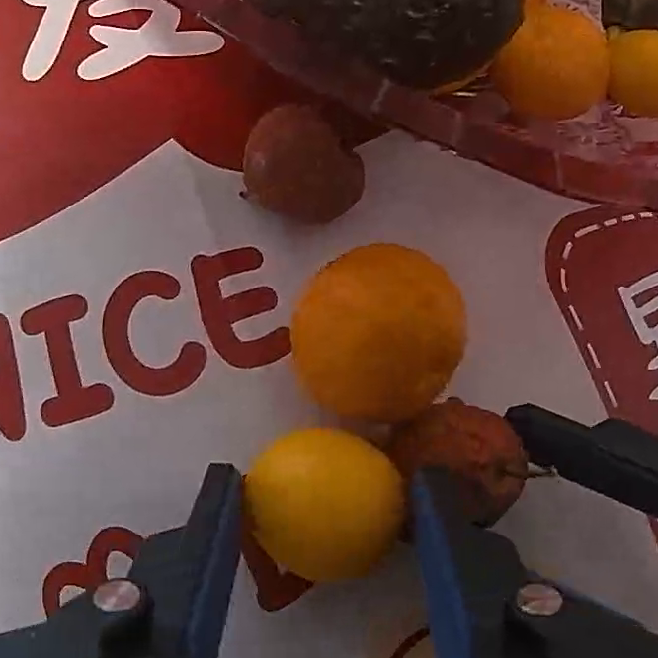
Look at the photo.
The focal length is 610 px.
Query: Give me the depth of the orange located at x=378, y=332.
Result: 0.12 m
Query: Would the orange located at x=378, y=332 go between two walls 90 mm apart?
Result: yes
